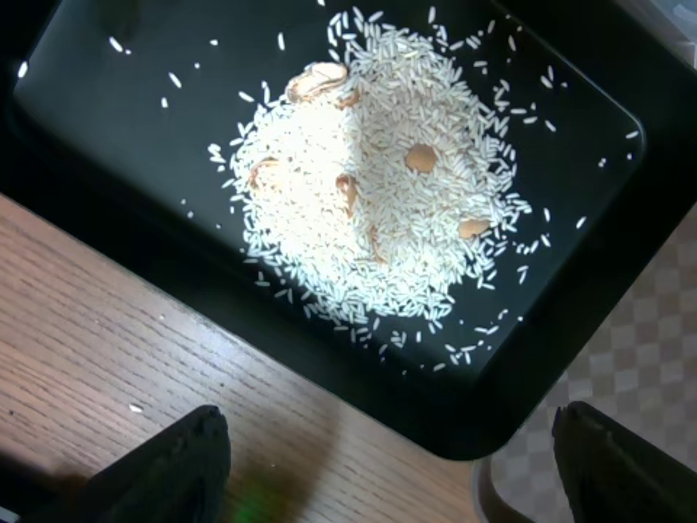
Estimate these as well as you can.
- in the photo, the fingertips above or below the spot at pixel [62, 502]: Above.
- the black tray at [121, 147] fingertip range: 7.2 in.
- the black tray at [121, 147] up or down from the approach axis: Up.
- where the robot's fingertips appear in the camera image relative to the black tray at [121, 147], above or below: Below.
